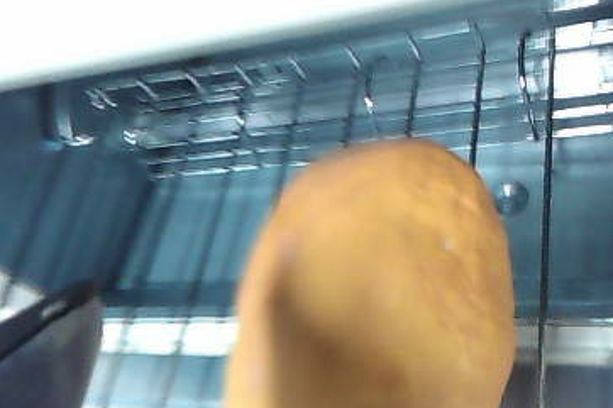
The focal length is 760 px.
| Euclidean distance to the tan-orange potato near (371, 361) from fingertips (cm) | 1.2 |
